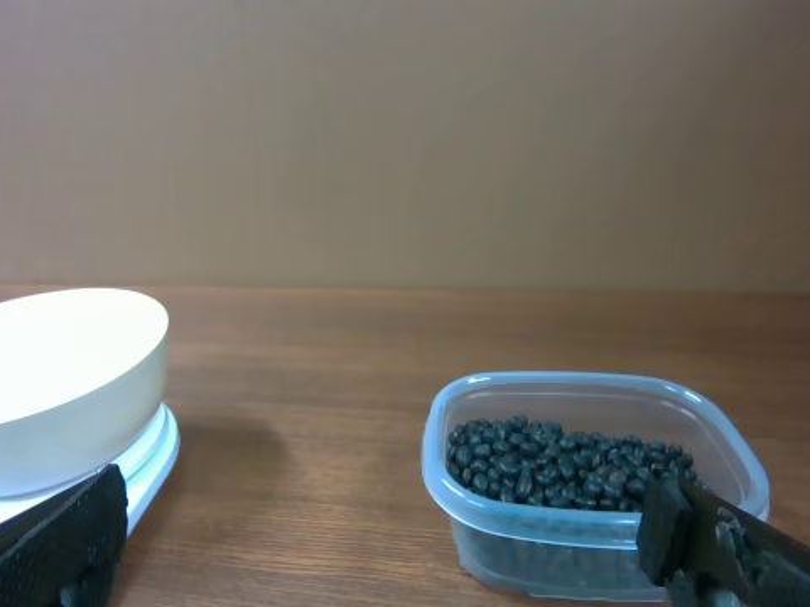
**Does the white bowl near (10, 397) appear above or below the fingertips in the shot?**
above

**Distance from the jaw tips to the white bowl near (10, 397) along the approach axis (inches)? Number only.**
9.4

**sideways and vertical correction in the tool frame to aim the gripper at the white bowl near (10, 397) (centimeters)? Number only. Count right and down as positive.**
-26.4, 14.3

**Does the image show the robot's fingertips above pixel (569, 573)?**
yes

